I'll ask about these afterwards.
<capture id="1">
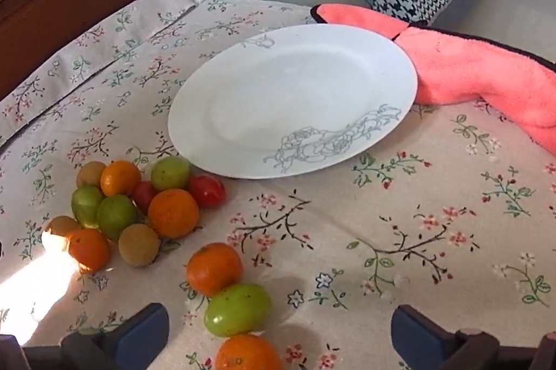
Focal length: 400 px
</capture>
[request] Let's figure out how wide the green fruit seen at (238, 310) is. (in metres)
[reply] The estimated width of the green fruit seen at (238, 310) is 0.025 m.
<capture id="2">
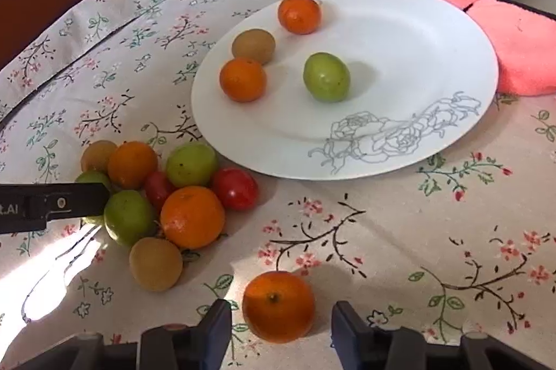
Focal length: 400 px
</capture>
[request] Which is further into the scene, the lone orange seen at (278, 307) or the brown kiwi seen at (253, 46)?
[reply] Depth comparison of the lone orange seen at (278, 307) and the brown kiwi seen at (253, 46): the farther is the brown kiwi.
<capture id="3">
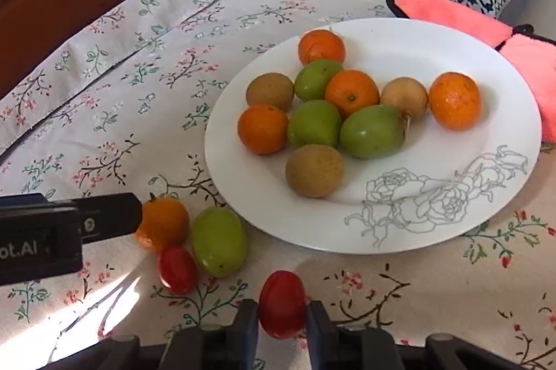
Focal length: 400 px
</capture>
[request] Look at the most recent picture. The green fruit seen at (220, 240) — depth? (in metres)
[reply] The green fruit seen at (220, 240) is at a depth of 0.187 m.
